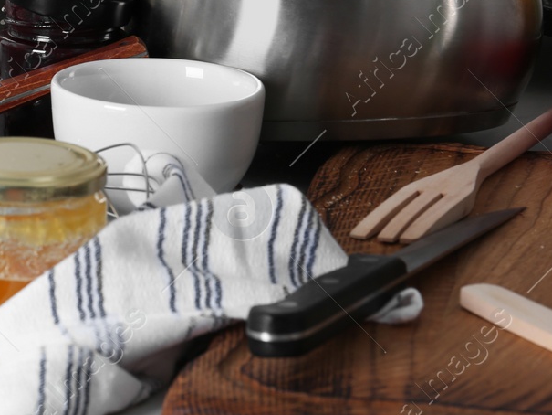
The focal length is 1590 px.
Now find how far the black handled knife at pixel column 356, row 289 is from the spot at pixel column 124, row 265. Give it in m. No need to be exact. 0.10 metres
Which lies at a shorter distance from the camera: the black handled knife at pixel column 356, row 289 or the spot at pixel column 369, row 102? The black handled knife at pixel column 356, row 289
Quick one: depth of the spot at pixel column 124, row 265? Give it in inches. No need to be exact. 28 inches
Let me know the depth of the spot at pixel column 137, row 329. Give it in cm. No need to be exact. 69 centimetres
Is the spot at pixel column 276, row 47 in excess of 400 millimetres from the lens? Yes
